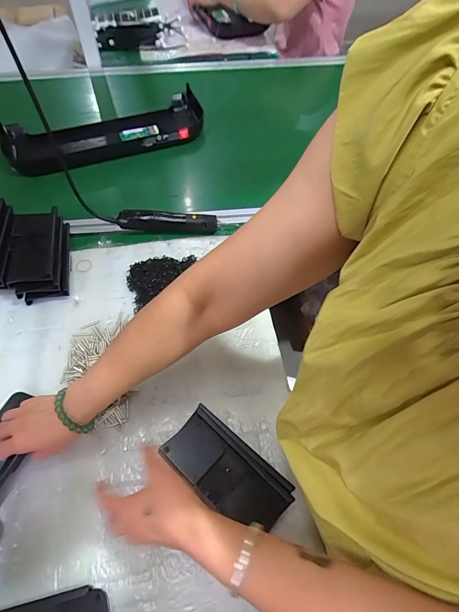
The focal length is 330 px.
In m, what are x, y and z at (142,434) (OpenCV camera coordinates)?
(-0.129, 0.191, 0.458)

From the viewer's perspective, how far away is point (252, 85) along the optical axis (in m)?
1.01

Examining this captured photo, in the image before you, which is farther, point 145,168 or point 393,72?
point 145,168

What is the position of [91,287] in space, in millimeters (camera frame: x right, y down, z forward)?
(-257, -32, 597)

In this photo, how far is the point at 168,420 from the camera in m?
0.47

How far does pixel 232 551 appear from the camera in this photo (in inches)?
9.71

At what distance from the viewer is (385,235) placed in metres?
0.21

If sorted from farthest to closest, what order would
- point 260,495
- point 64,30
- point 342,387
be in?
point 64,30 > point 260,495 > point 342,387

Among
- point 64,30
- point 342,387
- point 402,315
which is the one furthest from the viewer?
point 64,30

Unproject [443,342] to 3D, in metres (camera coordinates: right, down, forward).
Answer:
(0.100, 0.018, 0.162)

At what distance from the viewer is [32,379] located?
0.49 meters

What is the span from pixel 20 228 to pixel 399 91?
61.6cm

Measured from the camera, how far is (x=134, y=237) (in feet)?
2.26

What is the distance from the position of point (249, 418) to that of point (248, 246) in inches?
11.57

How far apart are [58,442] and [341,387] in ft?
1.16

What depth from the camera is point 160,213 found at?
2.202ft

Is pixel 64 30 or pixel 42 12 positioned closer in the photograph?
pixel 64 30

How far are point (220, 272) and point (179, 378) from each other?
259 millimetres

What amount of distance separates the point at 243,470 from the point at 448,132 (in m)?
0.39

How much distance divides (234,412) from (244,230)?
292mm

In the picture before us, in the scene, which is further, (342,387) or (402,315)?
(342,387)

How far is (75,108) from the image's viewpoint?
98.9cm

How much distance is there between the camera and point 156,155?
0.84m
